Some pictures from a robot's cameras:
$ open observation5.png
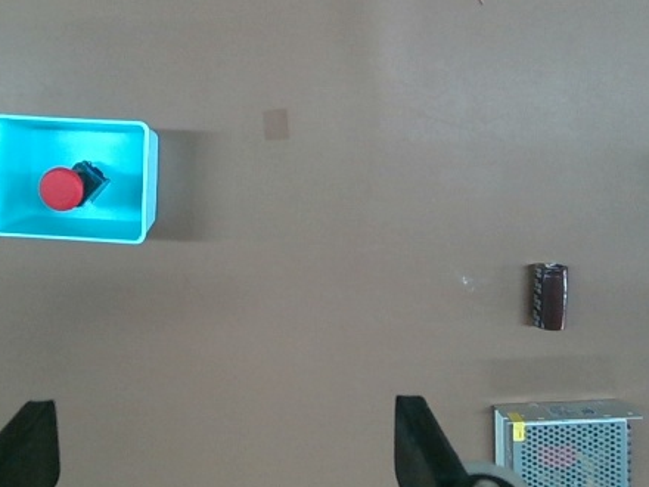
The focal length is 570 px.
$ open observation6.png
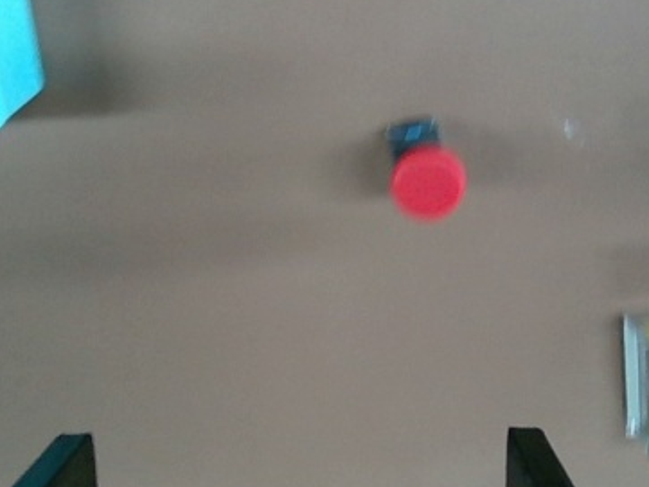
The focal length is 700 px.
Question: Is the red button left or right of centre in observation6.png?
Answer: right

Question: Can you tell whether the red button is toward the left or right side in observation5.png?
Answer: left

